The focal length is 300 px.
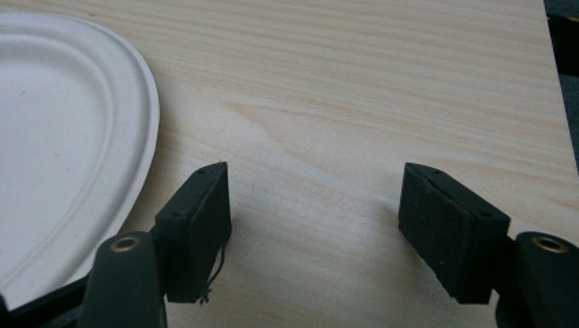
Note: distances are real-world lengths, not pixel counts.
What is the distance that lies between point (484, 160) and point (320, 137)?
65 mm

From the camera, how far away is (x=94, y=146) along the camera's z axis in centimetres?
12.2

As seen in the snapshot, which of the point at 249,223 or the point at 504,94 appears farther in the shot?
the point at 504,94

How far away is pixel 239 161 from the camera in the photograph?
118 mm

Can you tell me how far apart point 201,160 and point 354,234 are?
2.56 inches

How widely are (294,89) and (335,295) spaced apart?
0.089 m

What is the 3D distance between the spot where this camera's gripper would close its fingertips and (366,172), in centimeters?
2.1

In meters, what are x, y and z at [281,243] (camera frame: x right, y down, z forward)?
(-0.002, 0.027, 0.101)

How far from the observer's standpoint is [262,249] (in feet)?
0.328

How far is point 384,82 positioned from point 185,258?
0.117 m

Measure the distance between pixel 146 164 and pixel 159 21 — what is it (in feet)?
0.343

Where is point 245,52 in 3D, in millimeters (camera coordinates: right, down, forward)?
(-22, -57, 151)

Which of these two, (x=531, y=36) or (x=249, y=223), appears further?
(x=531, y=36)

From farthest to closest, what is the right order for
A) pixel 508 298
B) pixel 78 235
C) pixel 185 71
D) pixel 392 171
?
pixel 185 71
pixel 392 171
pixel 78 235
pixel 508 298

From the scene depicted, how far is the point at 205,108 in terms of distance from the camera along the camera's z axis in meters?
0.132

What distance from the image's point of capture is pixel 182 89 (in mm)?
139

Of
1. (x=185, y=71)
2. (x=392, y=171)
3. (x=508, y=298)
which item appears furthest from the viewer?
(x=185, y=71)

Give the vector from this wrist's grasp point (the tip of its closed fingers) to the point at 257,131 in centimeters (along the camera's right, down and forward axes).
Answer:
(-2.2, -2.0, 1.3)

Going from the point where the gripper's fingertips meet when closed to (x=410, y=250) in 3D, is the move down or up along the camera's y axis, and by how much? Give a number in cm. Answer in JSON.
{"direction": "down", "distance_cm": 2.3}

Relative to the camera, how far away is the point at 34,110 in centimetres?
13.3

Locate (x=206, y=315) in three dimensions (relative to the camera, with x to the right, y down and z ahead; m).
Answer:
(-0.025, 0.046, 0.090)

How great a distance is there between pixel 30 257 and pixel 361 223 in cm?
10.5

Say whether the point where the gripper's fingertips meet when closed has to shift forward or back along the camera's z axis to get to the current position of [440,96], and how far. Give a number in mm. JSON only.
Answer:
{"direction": "forward", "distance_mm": 22}

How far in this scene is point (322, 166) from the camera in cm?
11.6

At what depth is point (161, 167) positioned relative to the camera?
117 mm

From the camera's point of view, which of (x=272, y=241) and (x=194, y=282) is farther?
(x=272, y=241)

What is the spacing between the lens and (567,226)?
0.103 meters
